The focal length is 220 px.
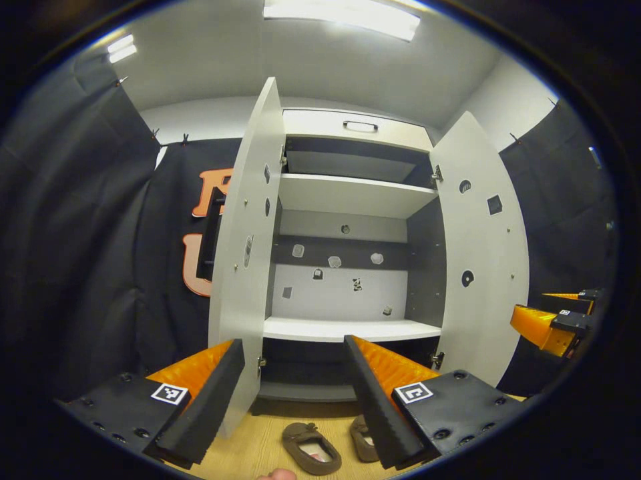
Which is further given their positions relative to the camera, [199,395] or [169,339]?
[169,339]

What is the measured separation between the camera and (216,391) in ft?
0.247

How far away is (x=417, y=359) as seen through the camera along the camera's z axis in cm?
57.2

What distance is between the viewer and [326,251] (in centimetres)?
86.3

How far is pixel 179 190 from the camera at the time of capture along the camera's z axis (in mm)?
994

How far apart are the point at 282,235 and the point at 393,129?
0.645 metres

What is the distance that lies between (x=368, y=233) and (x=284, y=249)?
1.188 feet

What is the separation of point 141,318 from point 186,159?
42.66 inches

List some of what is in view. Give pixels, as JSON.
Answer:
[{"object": "cabinet", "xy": [350, 194]}, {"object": "white wall", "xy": [187, 123]}, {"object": "floor", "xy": [253, 447]}]

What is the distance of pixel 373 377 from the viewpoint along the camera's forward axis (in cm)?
9.5

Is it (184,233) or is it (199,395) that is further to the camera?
(184,233)

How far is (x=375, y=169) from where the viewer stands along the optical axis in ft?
2.715

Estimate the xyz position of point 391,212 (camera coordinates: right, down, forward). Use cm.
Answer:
(30.0, -13.1, 85.6)

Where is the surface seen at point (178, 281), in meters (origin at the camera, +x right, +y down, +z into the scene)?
(-0.713, 0.238, 0.894)

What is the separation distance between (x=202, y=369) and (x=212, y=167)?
49.31 inches

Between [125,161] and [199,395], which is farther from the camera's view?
[125,161]

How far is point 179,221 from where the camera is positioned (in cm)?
95.6

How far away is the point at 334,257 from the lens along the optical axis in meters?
0.862
